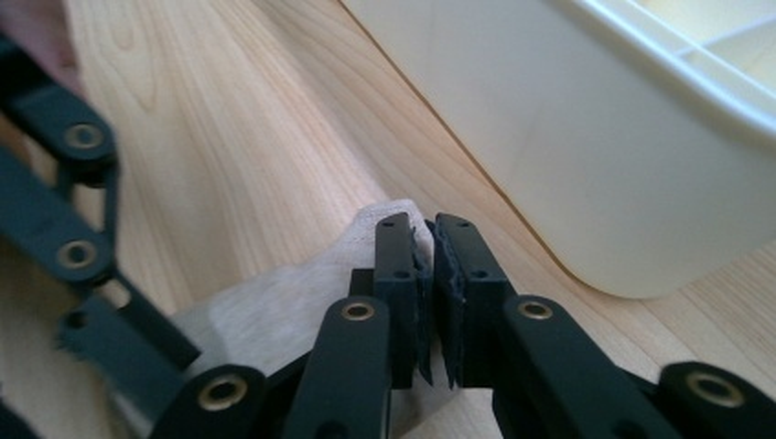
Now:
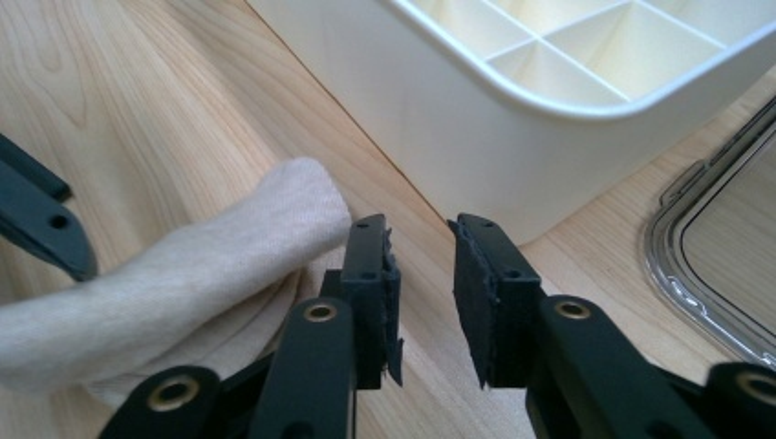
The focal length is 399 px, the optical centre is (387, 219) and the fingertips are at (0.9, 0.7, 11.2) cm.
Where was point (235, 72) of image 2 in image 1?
[313, 62]
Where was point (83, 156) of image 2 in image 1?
[149, 144]
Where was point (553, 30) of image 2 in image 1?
[715, 38]
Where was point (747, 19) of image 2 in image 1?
out of view
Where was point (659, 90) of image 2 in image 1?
out of view
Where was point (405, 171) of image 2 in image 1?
[508, 193]
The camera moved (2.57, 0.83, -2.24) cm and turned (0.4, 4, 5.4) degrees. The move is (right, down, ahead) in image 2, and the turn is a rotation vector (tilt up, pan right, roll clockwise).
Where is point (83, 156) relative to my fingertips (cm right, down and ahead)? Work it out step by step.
Match in image 1: (149, 144)
Lens distortion: small, but there's too little parallax to triangulate reliably
Estimated depth ≈ 17.5 cm
Right of the camera ≈ -13.5 cm
Down from the camera ≈ -2.8 cm
From the fingertips = (right, down, depth) − fingertips = (-13.5, -2.8, 17.5) − (0.9, 0.7, 11.2) = (-14.4, -3.5, 6.3) cm
If I closed now, would that point be between the fingertips? no
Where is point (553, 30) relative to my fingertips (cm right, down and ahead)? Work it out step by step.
Match in image 1: (715, 38)
Lens distortion: small
Corrected for the turn = (715, 38) rotated by (-0.4, -4, -5.4) degrees = (653, 23)
Parallax in x = 653 − 553 = 100 px
Pixels from centre = 653 − 387 = 266 px
Depth = (focal length × move right − pixels from centre × move ahead) ÷ parallax = (399 × 2.57 − 266 × (-2.24)) ÷ 100 = (1025.43 − (-595.84)) ÷ 100 = 1621.27 ÷ 100 = 16.2 cm
Right of the camera = (x − centre x) × depth ÷ focal length = (553 − 387) × 16.2 ÷ 399 = 6.7 cm
Down from the camera = (y − centre y) × depth ÷ focal length = (30 − 219) × 16.2 ÷ 399 = -7.7 cm
From the fingertips = (right, down, depth) − fingertips = (6.7, -7.7, 16.2) − (0.9, 0.7, 11.2) = (5.8, -8.4, 5.0) cm
If I closed now, would that point be between the fingertips? no
